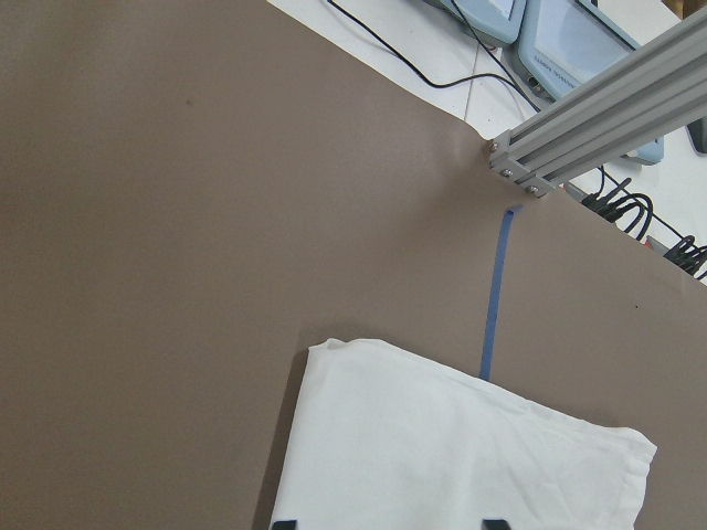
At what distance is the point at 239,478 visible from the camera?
292mm

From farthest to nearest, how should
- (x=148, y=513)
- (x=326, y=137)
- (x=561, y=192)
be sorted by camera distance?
(x=561, y=192), (x=326, y=137), (x=148, y=513)

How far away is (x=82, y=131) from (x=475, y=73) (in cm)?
51.2

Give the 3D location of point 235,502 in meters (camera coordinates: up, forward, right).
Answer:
(-0.132, 0.288, -0.066)

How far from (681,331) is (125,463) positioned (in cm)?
55.2

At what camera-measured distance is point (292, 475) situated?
304 millimetres

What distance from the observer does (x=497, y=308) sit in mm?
427

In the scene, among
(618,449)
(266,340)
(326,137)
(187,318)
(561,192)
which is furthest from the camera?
(561,192)

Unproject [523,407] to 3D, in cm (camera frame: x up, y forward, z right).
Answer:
(-11.2, 41.1, 13.5)

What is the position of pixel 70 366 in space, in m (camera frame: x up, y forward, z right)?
(-0.051, 0.266, -0.147)

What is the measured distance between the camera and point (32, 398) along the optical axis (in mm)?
254

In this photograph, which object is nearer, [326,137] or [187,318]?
[187,318]

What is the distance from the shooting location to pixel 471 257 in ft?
1.40

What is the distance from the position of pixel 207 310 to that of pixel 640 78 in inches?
12.78

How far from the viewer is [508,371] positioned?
415 mm

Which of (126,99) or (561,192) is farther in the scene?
(561,192)

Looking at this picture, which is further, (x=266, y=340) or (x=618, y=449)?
(x=618, y=449)

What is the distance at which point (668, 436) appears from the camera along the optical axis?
0.49 meters

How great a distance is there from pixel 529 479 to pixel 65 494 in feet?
1.03

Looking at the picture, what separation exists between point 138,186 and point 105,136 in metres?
0.04

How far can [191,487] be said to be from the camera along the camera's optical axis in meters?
0.28

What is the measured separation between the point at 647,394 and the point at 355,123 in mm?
380

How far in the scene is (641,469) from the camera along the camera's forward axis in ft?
1.50
